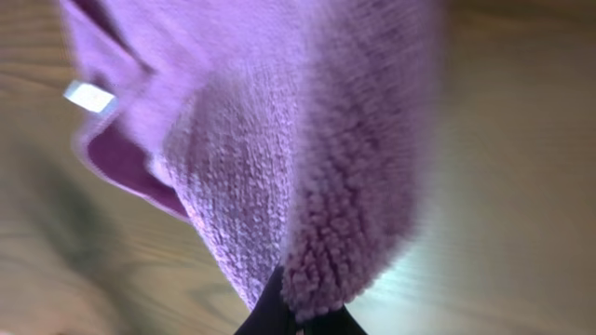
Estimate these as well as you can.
Operator: What's the camera depth reading for the spot at column 531, row 95? Roughly is fine.
Robot: 145 millimeters
Operator: If I drew a straight line from the spot at column 150, row 126 to the spot at column 17, row 195, how long would it be? Roughly is fine.
Robot: 268 millimeters
Operator: Which of the spot at column 150, row 126 and the spot at column 431, row 45 is at the front, depth-wise?
Robot: the spot at column 431, row 45
Operator: What is the distance between the camera and the spot at column 88, row 33? Roughly is fine.
Robot: 223 millimeters
Operator: hey which is further back, the spot at column 405, row 292 or the spot at column 40, row 179
Robot: the spot at column 40, row 179
Operator: How far away does the spot at column 17, row 195 sit from the point where this was shot? Roughly is fine.
Robot: 364 millimeters
